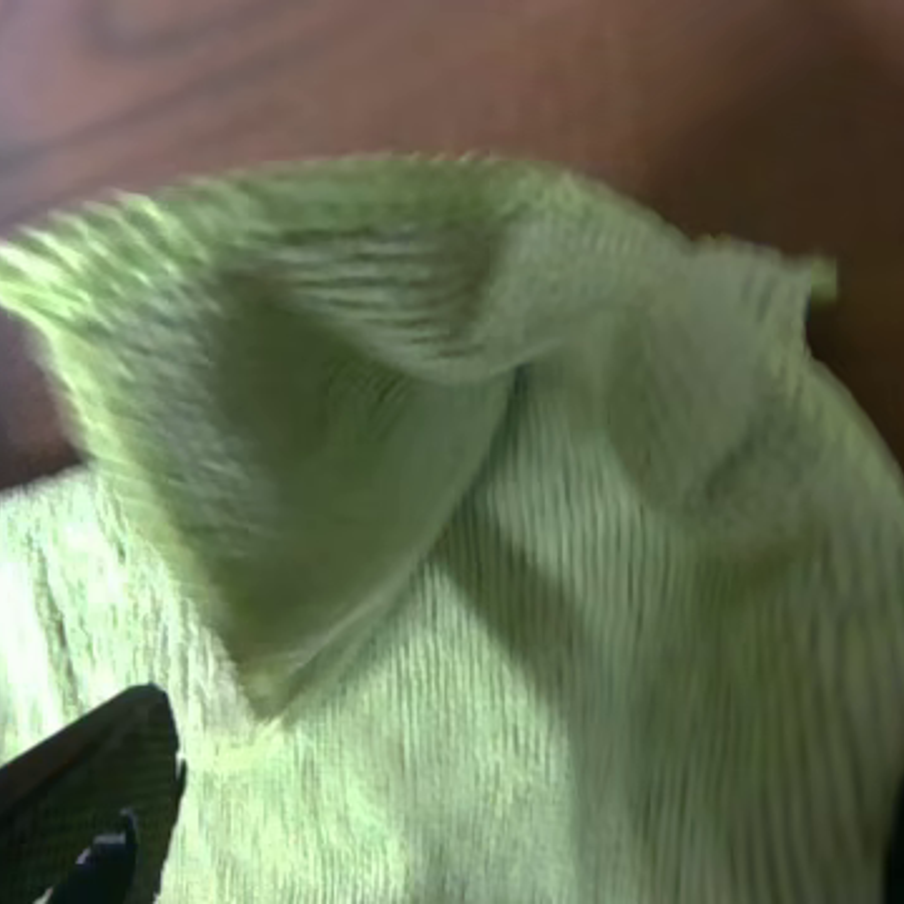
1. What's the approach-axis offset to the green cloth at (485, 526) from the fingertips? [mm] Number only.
28
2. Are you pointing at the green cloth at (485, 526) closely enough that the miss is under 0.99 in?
Yes.
